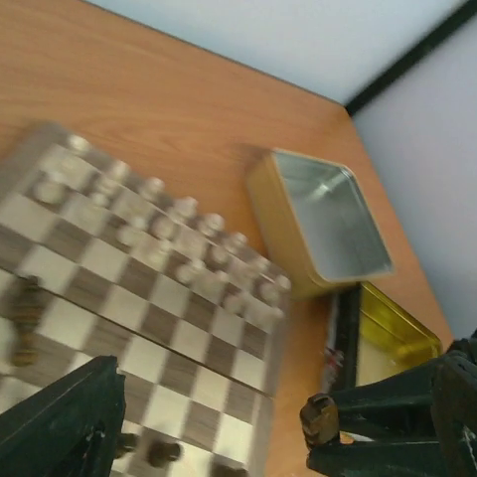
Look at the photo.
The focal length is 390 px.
Q: Sideways and up-down adjustment to point the claw at the dark brown wooden chessmen at [162, 452]? (in inches) Round it. Leave out the unit. Positive means left and down.
A: (+3, +7)
Q: How far away does the cream-coloured chessmen at [193, 268] sit from the point where this was shot? (in inches) Round it. Leave out the unit.
A: 13
Q: What is the depth gap between the gripper fingertips and the dark brown wooden chessmen at [162, 452], along the approach direction only? (in inches) Round it. Leave out the unit.
A: 4
